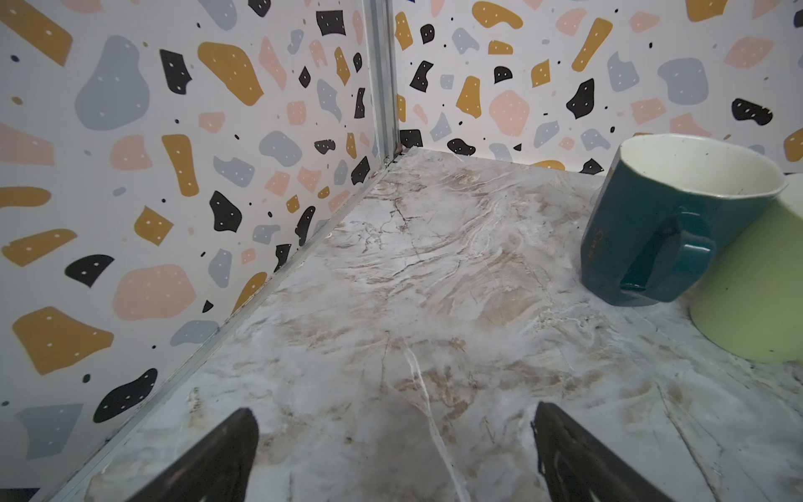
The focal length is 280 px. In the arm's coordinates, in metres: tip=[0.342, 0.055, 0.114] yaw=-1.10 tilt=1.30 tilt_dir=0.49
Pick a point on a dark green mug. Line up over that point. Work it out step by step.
Dark green mug: pixel (634, 248)
Where the gripper would land: (404, 501)
Offset right in the image ≈ 0.169 m
Offset up in the image ≈ 0.118 m
Image right, in the arm's axes = (cos(yaw), sin(yaw)) = (cos(-1.10), sin(-1.10)) = (0.454, -0.891)
Image up, in the arm's axes = (-sin(yaw), cos(yaw)) = (0.891, 0.454)
Move = offset right × image right + offset up × image up = 0.169 × (0.454, -0.891) + 0.118 × (0.891, 0.454) = (0.182, -0.097) m
Target = tip + move = (0.342, 0.055) + (0.182, -0.097) = (0.524, -0.042) m
Length of the move = √(0.182² + (-0.097)²) = 0.206 m
Already lined up (within 0.02 m)? 0.206 ≥ 0.02, so no
